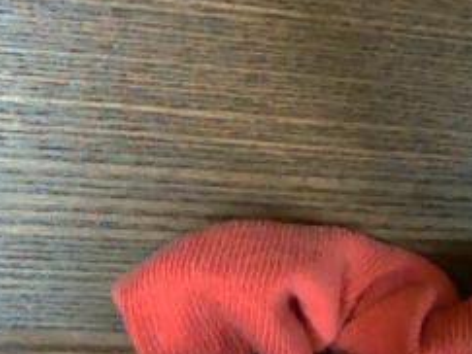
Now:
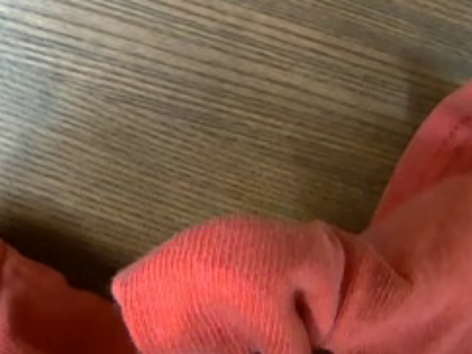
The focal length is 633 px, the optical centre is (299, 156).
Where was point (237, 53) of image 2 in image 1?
out of view
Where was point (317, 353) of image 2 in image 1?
on the gripper
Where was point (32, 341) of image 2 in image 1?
out of view
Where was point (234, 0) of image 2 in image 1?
out of view
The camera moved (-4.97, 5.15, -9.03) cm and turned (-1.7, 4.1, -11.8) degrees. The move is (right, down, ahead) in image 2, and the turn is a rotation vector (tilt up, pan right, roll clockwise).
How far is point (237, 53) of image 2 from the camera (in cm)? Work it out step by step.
Same point in image 1: out of view, so can't triangulate
Depth ~ 18.1 cm
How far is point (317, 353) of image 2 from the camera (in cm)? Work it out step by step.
Same point in image 1: it moves with the camera, so can't triangulate
Depth ~ 9.0 cm
